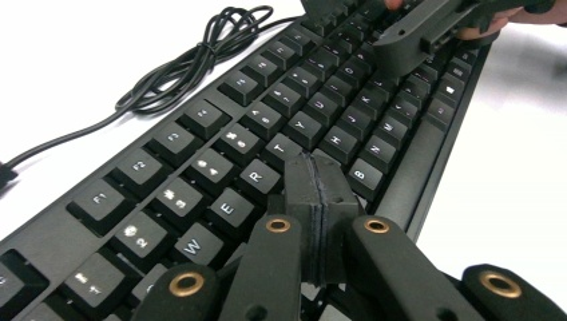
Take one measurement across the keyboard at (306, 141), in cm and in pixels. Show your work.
Actual span ≈ 24.2 cm
Endpoints: (33, 218), (470, 96)
Span in the image = √((470 - 33)² + (218 - 96)²) = 454 px
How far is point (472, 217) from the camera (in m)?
0.158
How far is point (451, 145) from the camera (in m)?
0.167
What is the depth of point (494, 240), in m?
0.153
